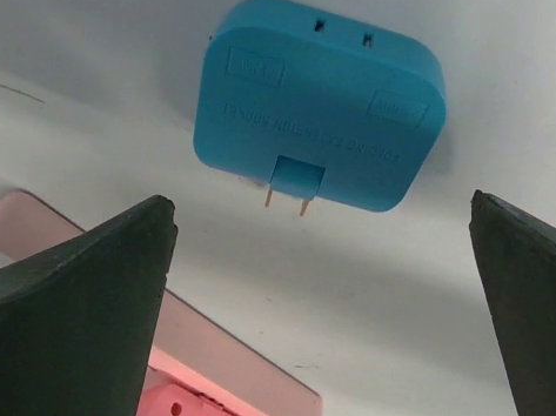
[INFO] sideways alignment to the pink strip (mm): 51 left
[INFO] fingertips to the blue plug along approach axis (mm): 12
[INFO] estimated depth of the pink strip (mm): 229
